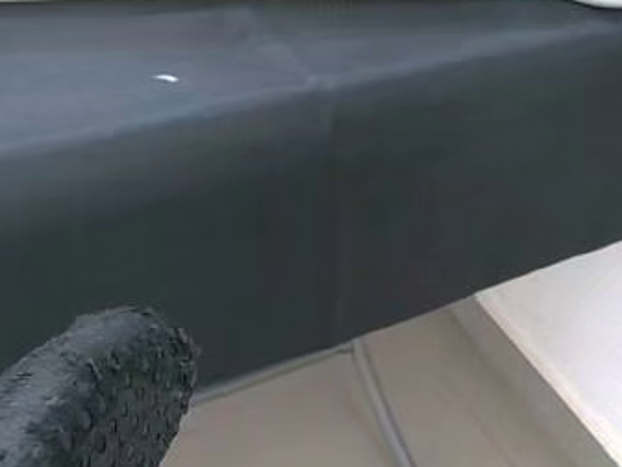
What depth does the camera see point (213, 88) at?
Roughly 222 mm.
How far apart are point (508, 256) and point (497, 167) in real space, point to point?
Around 41 mm.
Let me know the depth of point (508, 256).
Close to 282 mm.
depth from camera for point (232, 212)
Depth: 222 mm.
